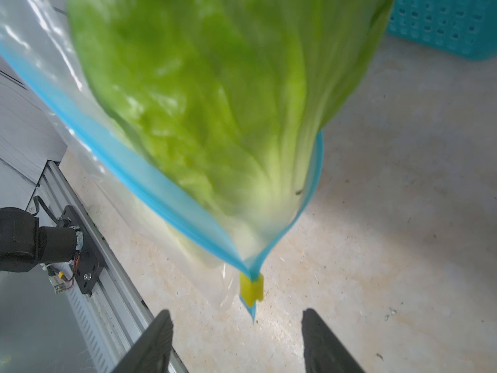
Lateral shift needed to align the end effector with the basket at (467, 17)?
right: 0.151 m

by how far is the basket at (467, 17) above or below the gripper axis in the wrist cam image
up: 0.117 m

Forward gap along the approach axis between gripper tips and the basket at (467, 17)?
0.118 m

